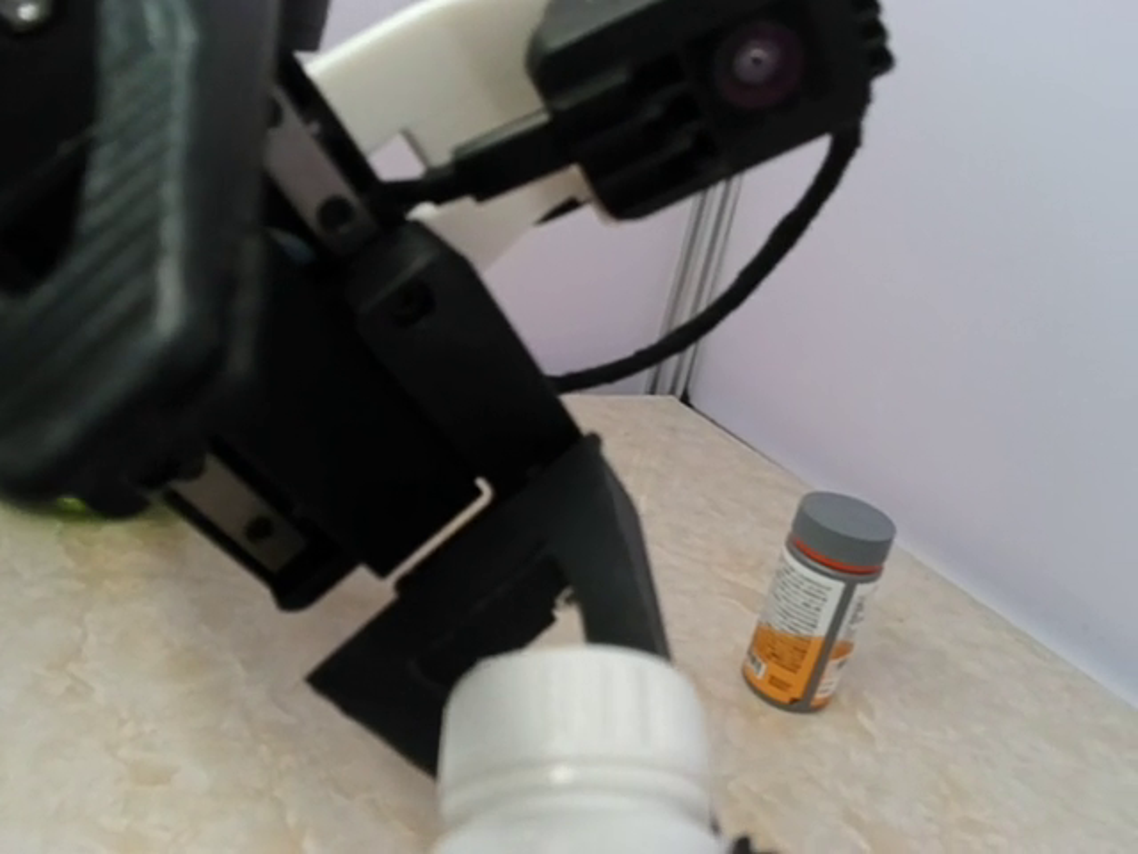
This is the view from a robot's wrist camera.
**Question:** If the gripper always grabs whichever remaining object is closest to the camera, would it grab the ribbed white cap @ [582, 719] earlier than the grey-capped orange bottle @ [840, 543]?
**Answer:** Yes

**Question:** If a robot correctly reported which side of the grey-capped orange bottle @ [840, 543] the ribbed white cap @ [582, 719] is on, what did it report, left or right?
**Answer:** Left

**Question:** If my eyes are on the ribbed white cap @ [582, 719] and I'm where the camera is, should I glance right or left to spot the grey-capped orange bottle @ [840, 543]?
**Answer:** Right

